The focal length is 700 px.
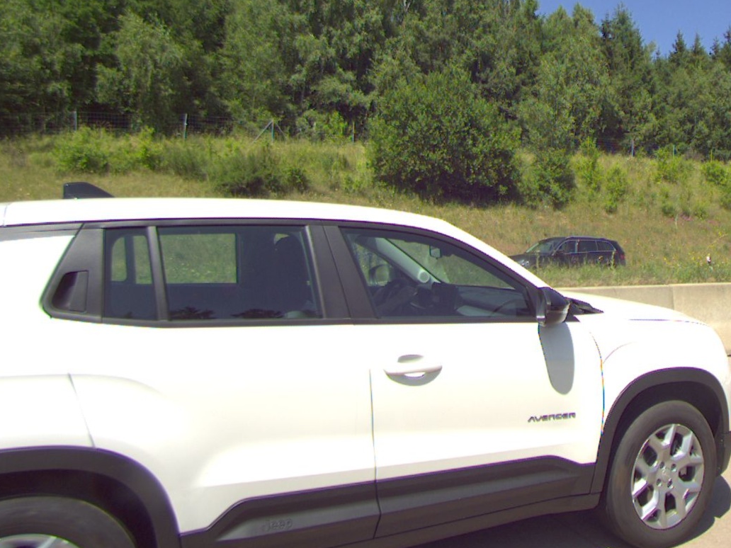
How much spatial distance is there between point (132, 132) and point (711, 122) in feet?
176

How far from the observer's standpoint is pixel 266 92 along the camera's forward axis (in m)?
44.4

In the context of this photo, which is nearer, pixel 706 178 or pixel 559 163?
pixel 559 163

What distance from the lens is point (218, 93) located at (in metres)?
46.9

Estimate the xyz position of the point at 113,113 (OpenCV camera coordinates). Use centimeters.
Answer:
(-1393, -880, 4184)

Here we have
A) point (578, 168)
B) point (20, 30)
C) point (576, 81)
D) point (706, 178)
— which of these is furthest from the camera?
point (576, 81)

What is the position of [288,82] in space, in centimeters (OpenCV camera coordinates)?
(-510, -1251, 4808)

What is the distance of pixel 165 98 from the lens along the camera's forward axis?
3908 centimetres

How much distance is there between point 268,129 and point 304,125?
472cm

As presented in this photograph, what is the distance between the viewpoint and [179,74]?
41.1 metres

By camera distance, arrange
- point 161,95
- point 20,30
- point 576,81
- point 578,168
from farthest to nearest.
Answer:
point 576,81 → point 578,168 → point 161,95 → point 20,30

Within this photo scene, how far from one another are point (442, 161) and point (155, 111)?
15655 millimetres

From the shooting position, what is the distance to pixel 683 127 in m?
63.9

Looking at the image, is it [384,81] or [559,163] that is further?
[384,81]

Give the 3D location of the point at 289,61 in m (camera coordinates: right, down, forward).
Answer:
(-5.19, -14.26, 49.42)

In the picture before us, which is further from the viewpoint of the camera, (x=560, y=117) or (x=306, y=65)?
(x=306, y=65)

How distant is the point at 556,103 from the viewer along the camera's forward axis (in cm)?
4198

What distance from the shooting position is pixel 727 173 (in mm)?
49178

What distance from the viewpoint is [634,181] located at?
46325mm

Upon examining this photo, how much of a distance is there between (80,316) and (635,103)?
63006mm

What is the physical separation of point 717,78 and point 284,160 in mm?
49666

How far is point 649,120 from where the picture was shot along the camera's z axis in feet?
186

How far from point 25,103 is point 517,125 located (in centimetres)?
2788
